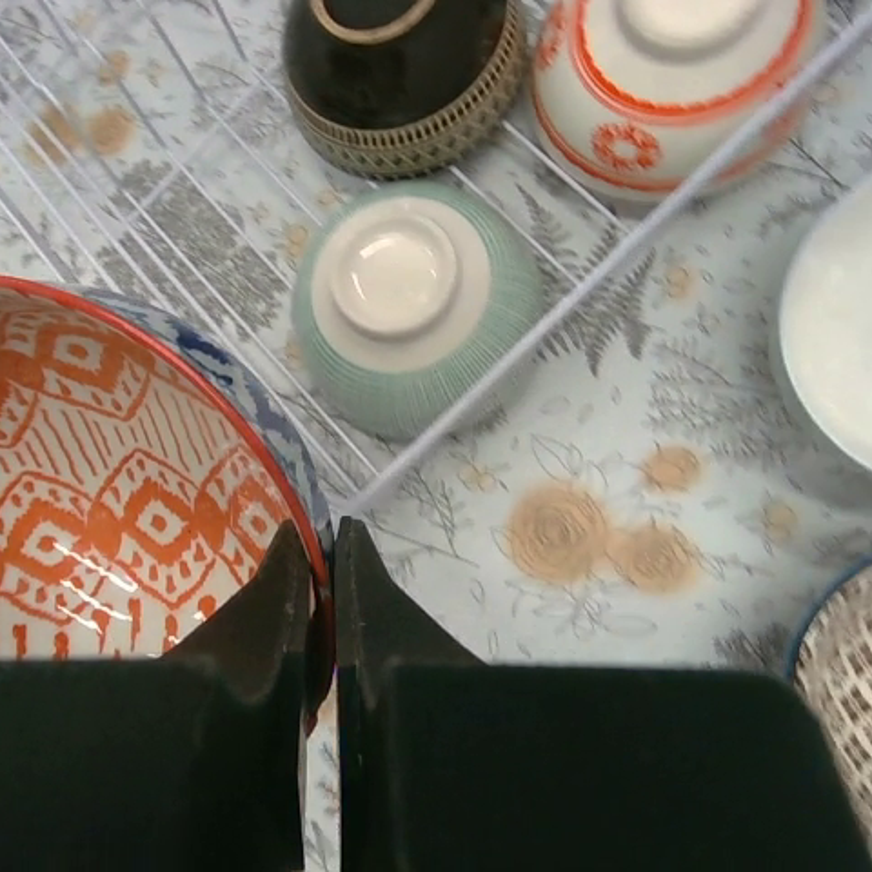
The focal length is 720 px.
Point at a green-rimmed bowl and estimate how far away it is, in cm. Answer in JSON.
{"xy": [418, 286], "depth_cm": 26.2}
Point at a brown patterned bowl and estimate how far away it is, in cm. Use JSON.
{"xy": [851, 658], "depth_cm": 25.6}
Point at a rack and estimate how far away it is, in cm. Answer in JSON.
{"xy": [117, 213], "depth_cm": 40.6}
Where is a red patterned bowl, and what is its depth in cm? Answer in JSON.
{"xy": [24, 482], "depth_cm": 17.5}
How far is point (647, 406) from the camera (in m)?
0.309
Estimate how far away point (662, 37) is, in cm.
24.6
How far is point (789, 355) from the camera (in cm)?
24.1
